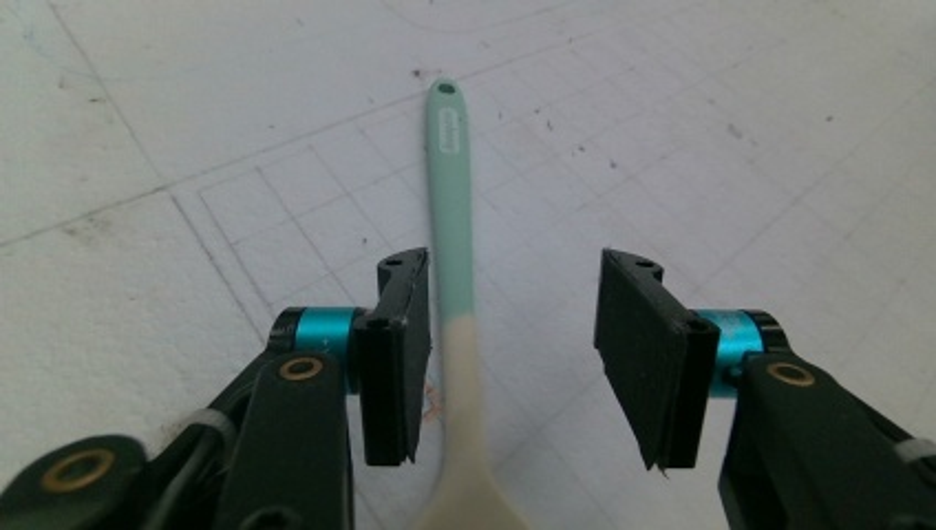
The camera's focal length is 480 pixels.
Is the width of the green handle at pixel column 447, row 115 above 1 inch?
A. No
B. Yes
A
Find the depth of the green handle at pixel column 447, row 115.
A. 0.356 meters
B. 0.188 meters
B
